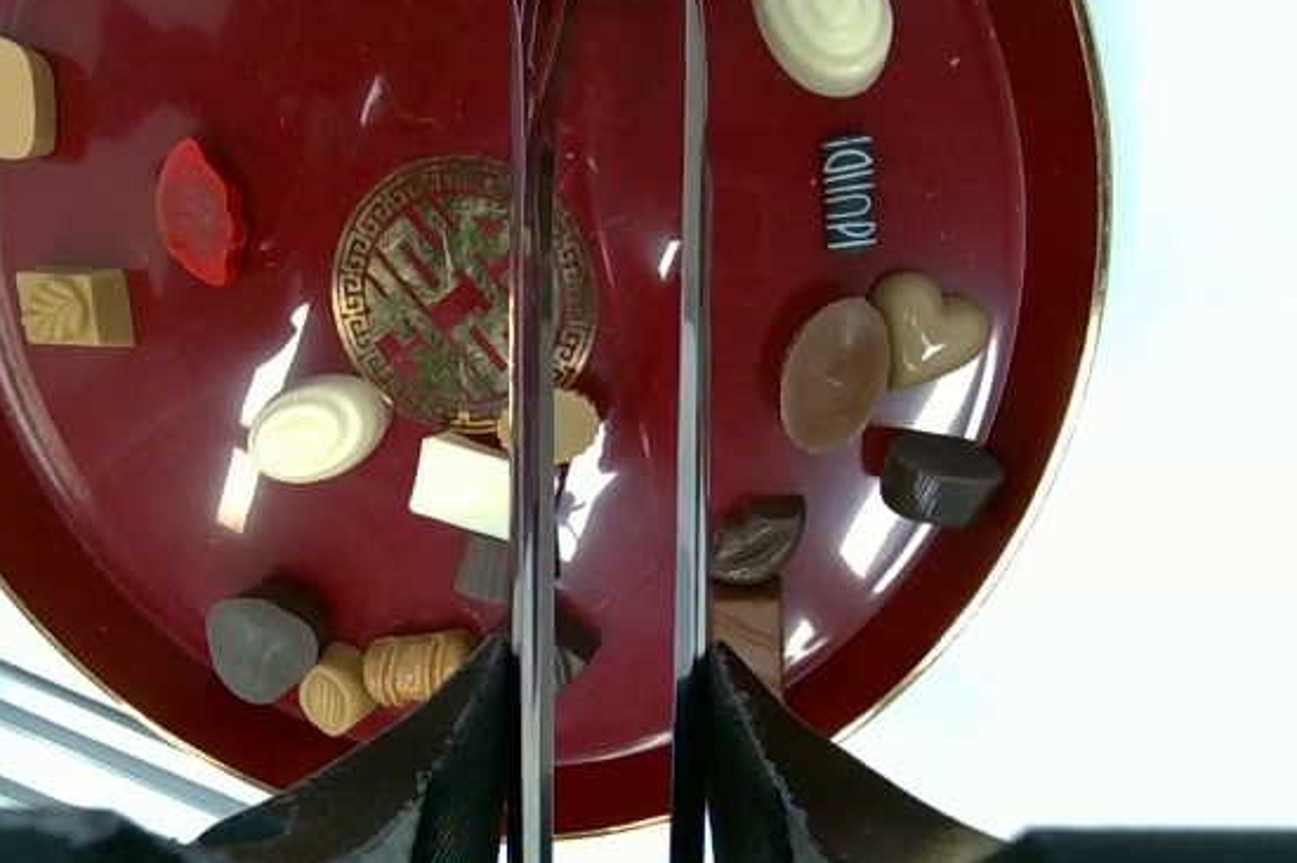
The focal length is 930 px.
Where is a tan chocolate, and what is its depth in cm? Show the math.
Pixel: (333, 694)
Opposite edges: (315, 725), (361, 663)
Apparent size = sqrt((361 - 315)^2 + (725 - 663)^2) = 77 px
Actual size ≈ 2.3 cm
Depth = focal length * actual size / apparent size = 930 * 2.3 / 77 = 27.8 cm
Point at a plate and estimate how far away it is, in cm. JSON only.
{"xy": [97, 479], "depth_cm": 26.5}
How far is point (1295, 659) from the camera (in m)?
0.254
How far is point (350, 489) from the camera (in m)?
0.259
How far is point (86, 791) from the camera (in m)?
0.308
